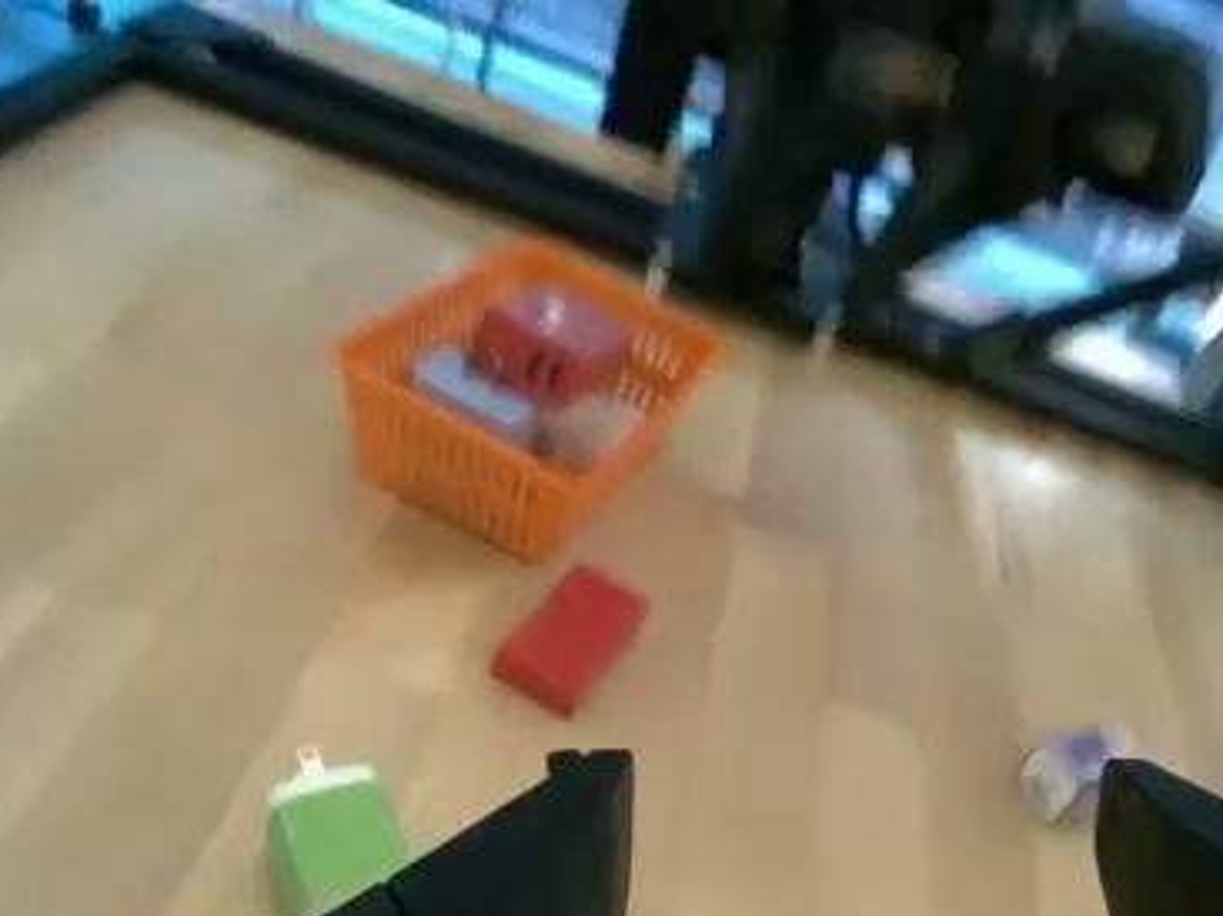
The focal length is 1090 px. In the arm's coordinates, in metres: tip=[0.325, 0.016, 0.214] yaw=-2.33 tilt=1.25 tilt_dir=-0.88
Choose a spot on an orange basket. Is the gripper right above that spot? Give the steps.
Orange basket: pixel (519, 382)
Where the gripper would land: below the image
Error right in the image ≈ -0.059 m
Error up in the image ≈ 0.315 m
Image right, in the arm's axes = (cos(yaw), sin(yaw)) = (cos(-2.33), sin(-2.33)) = (-0.688, -0.725)
Image up, in the arm's axes = (-sin(yaw), cos(yaw)) = (0.725, -0.688)
Move = error right · image right + error up · image up = -0.059 · (-0.688, -0.725) + 0.315 · (0.725, -0.688) = (0.269, -0.174) m
Goal = tip + move = (0.325, 0.016) + (0.269, -0.174) = (0.594, -0.158) m
Length of the move = √(0.269² + (-0.174)²) = 0.320 m
Lined up (within 0.02 m)? 0.320 ≥ 0.02, so no
